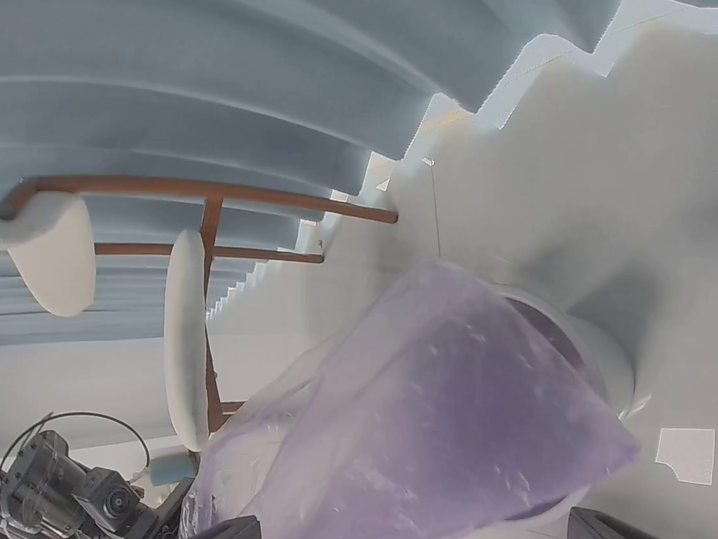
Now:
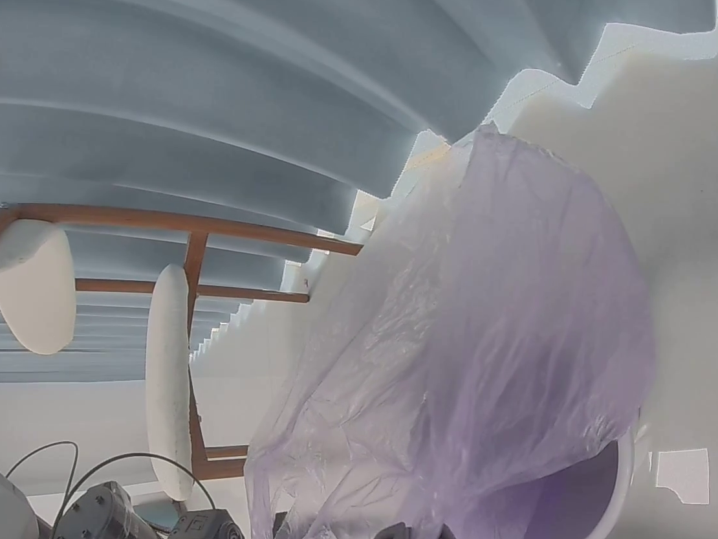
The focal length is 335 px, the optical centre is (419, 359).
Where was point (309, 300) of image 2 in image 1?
[323, 261]
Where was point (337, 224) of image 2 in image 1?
[351, 185]
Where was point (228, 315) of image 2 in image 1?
[244, 274]
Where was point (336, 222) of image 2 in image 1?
[350, 183]
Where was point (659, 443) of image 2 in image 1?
[659, 419]
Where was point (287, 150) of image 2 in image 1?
[299, 114]
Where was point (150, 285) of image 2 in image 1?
[168, 248]
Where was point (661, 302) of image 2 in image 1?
[665, 279]
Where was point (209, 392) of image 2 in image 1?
[225, 349]
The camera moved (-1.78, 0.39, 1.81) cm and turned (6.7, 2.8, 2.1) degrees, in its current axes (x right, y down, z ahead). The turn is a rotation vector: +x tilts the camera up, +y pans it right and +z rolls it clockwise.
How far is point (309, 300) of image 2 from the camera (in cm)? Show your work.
Match in image 1: (323, 261)
Lens distortion: small
With the camera's turn undone = (323, 261) rotated by (-6.7, -2.8, -2.1) degrees = (305, 305)
Shift in y = 305 − 300 = 5 px, too small to triangulate
Depth ≈ 95.4 cm
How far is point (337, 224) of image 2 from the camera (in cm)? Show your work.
Match in image 1: (351, 185)
Lens distortion: too large to triangulate
Depth ≈ 75.2 cm
